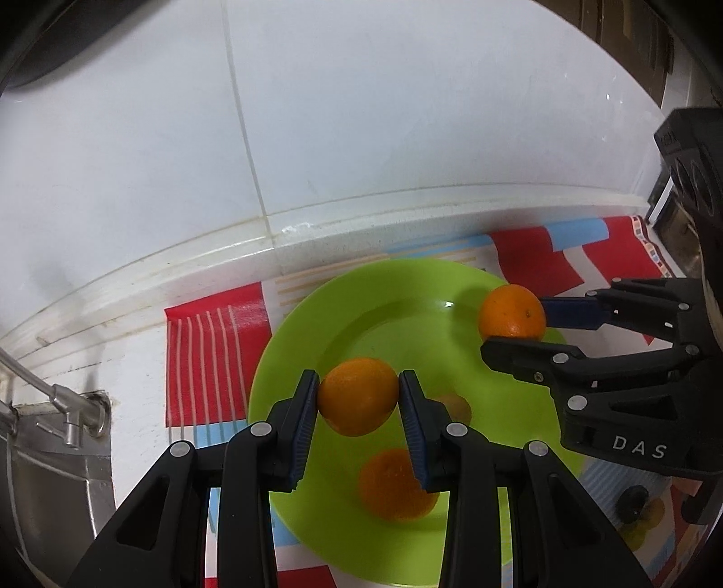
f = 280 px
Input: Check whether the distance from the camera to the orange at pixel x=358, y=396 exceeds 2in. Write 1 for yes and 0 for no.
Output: 1
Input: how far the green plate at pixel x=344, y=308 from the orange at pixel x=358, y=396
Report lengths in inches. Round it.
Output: Around 4in.
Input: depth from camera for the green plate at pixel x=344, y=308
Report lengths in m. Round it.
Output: 0.19m or so.
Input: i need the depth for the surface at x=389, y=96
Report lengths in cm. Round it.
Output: Its depth is about 13cm.
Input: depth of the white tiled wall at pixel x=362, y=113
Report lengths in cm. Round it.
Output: I'd say 14cm.
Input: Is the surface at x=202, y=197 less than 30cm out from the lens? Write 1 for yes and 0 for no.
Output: 1
